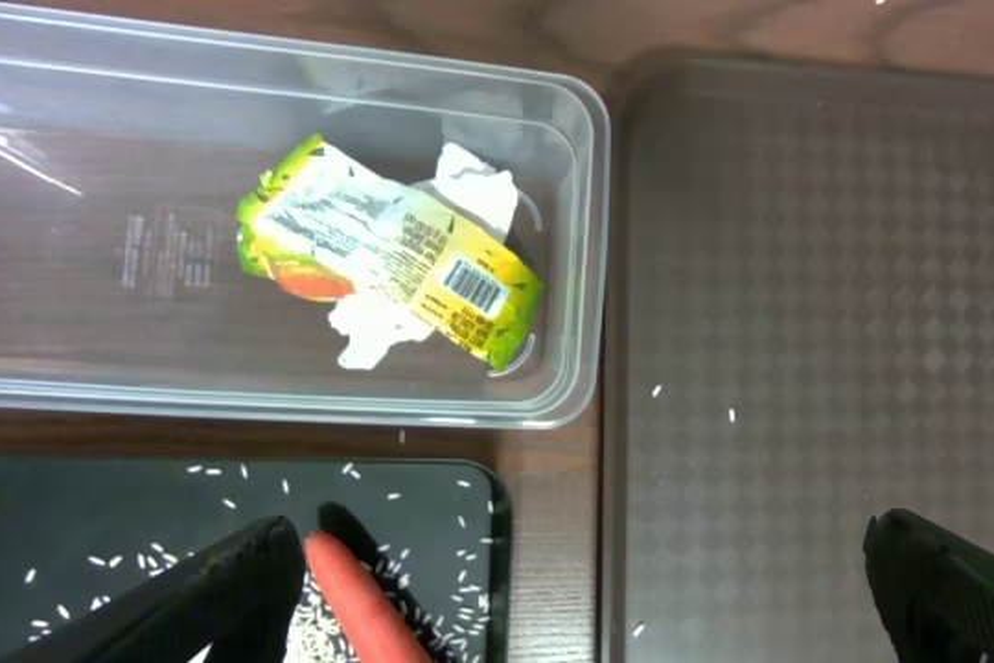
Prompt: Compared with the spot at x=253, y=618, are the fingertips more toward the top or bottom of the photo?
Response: The fingertips are closer to the top edge than the spot at x=253, y=618.

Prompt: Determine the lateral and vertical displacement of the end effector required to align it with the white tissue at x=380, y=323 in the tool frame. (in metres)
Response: To line the gripper up with the white tissue at x=380, y=323 in its own frame, it should move 0.099 metres left and 0.051 metres down.

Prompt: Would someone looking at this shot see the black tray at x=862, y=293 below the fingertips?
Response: No.

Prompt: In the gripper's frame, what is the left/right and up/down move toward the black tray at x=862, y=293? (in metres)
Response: To center the black tray at x=862, y=293 on the tool axis, the gripper moves 0.158 metres right and 0.058 metres down.

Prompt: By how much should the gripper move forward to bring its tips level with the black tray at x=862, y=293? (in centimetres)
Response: The black tray at x=862, y=293 lies ahead of the gripper tips, along the gripper axis, by 24.5 centimetres.

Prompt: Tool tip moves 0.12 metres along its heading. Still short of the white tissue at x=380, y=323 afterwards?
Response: Yes.

